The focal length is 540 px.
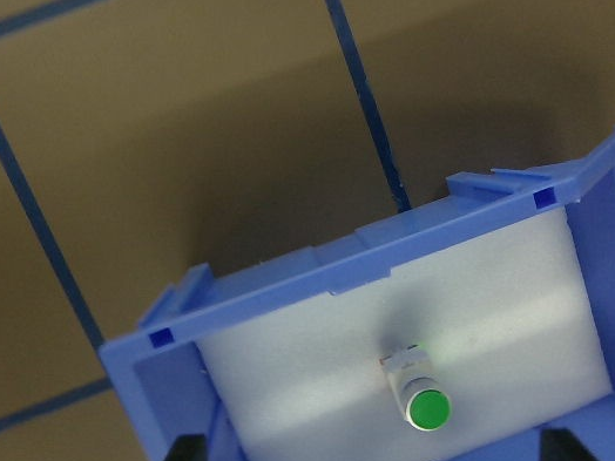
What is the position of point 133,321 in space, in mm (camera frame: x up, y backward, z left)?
(-66, -396, 125)

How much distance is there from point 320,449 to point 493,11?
33.5cm

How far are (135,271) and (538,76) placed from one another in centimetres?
31.8

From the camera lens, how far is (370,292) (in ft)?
1.246

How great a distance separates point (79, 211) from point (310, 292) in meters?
0.206

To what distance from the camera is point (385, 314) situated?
0.383 metres

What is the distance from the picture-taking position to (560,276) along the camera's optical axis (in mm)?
383

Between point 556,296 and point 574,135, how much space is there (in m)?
0.118

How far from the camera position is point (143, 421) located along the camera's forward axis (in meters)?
0.266

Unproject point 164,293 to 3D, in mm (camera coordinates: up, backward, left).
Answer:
(-37, -316, 82)

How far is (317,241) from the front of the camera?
0.393m

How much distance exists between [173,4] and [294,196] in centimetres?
14.9

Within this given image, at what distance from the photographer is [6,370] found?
39.6 centimetres

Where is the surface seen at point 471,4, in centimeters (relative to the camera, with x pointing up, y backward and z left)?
(15.6, -37.2, -11.3)

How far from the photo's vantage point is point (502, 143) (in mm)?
388

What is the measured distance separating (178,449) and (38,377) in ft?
1.030

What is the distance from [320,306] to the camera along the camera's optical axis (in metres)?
0.378

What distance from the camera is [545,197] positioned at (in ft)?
0.836
